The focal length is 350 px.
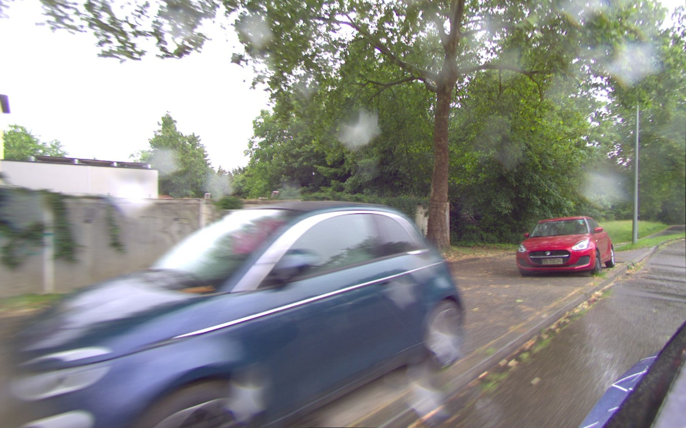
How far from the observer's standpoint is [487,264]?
37.0 feet

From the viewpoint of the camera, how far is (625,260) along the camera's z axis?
1116cm

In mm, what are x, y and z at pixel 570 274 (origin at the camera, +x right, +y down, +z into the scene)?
(5618, 1500, 8598)

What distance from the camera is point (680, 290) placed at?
6870 mm

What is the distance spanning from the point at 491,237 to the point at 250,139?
87.4ft

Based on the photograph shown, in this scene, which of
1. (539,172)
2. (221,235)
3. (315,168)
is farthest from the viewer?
(315,168)

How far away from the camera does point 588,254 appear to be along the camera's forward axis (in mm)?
8031

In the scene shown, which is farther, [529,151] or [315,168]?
[315,168]

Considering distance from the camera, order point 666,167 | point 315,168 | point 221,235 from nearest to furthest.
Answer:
point 221,235 → point 315,168 → point 666,167

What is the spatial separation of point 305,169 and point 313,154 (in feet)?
10.8

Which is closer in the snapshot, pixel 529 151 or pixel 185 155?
pixel 529 151

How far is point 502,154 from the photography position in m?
19.6

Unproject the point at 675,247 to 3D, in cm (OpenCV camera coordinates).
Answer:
(1468, 158, 1546)

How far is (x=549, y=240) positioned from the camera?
334 inches

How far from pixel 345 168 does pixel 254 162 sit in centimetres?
1354

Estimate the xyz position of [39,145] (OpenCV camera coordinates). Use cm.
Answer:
(-2877, -596, 3413)

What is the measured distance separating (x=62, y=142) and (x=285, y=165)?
2941 cm

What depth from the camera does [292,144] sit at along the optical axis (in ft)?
105

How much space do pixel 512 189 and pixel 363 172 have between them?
10.8 meters

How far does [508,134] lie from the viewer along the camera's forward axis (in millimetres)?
18418

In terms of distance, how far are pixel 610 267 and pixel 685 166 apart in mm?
34499

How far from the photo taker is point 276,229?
2.33 m

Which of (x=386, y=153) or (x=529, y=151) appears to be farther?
(x=386, y=153)
